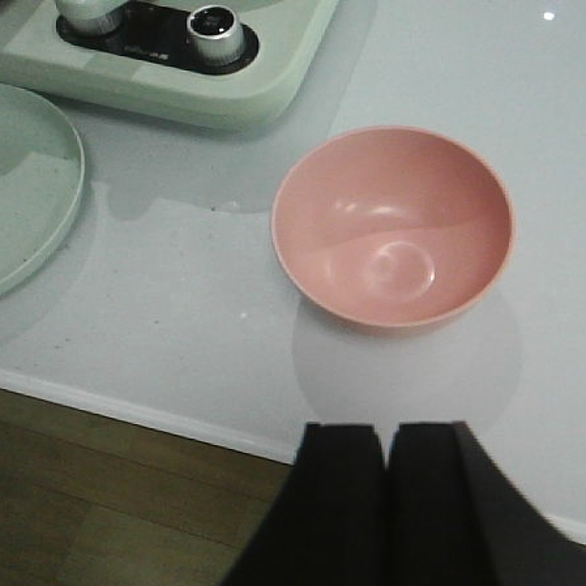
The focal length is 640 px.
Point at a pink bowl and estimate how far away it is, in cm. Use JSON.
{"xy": [392, 218], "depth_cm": 41.4}
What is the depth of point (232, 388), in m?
0.369
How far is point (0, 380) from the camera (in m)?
0.369
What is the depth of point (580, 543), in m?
0.305
